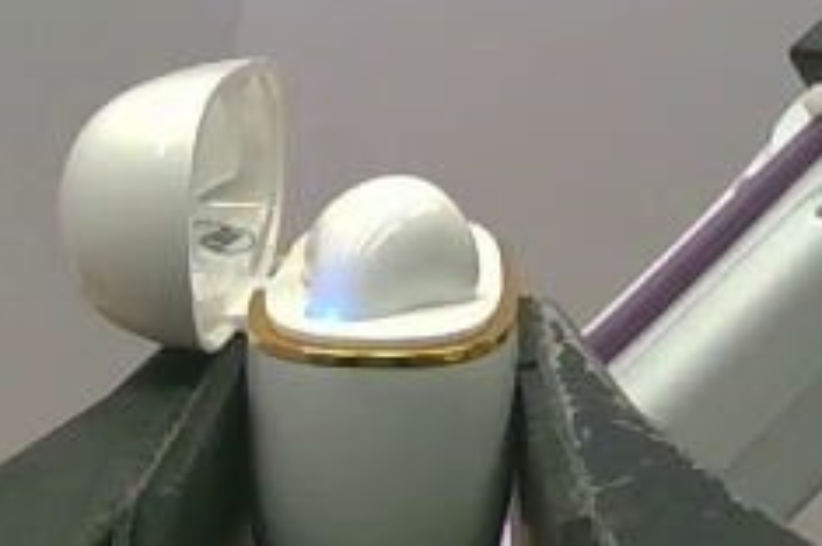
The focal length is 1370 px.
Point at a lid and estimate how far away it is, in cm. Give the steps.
Pixel: (169, 201)
Edge pixels: (171, 75), (171, 344)
Apparent size = 344 - 75 = 269 px
Physical size ≈ 2.2 cm
Depth = focal length * physical size / apparent size = 1370 * 2.2 / 269 = 11.2 cm
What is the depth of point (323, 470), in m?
0.106
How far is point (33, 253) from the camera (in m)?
0.937
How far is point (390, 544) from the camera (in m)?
0.108
